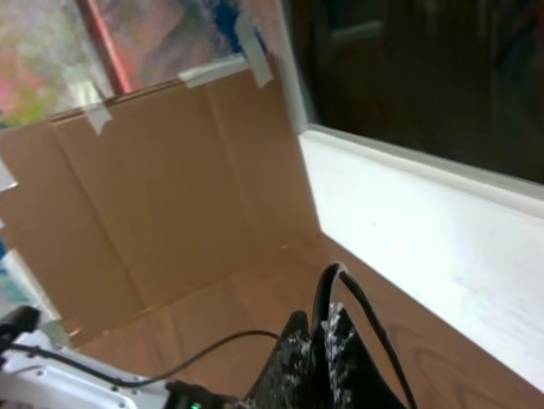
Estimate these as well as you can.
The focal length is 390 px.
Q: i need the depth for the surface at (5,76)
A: 930 mm
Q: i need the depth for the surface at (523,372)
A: 660 mm
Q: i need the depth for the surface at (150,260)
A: 1169 mm
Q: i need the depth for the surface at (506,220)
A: 571 mm
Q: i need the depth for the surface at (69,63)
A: 963 mm
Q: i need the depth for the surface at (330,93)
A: 1190 mm
